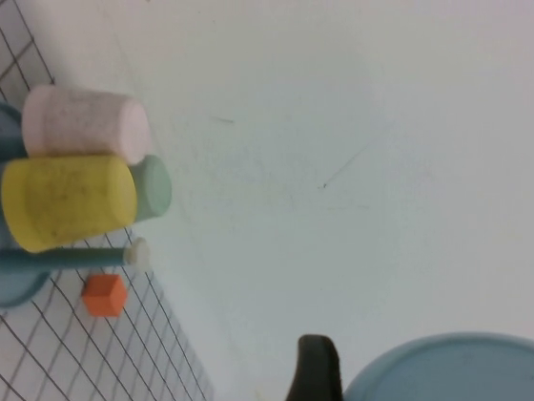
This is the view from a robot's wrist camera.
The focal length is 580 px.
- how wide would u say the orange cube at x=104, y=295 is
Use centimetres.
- 5.5 cm
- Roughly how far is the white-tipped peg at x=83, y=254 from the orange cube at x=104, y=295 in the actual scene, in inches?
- 6.7 in
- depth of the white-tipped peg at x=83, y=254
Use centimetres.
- 56.1 cm
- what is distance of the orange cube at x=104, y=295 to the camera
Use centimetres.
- 72.0 cm
